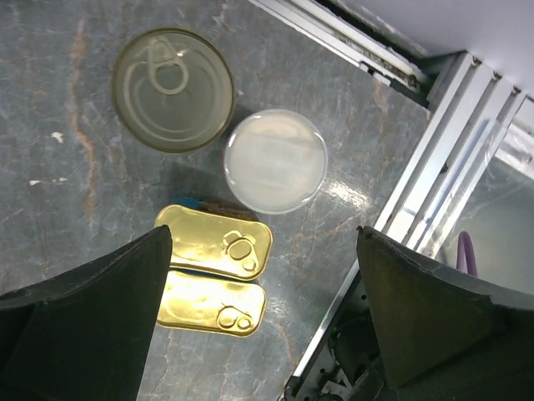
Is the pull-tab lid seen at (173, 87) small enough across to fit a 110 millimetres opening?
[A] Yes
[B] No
A
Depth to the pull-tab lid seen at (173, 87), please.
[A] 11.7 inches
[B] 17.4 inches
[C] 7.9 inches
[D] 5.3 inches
C
